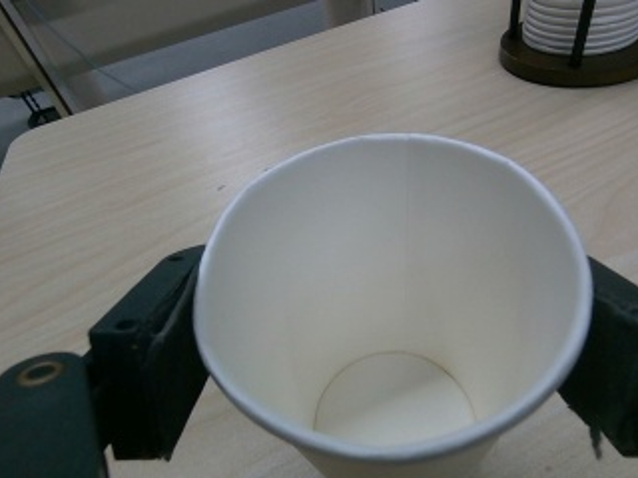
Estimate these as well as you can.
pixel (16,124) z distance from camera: 191 centimeters
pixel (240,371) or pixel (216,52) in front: Pixel (240,371)
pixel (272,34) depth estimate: 194 centimeters
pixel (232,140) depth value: 30 centimeters
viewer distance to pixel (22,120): 192 centimeters
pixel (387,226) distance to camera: 10 centimeters
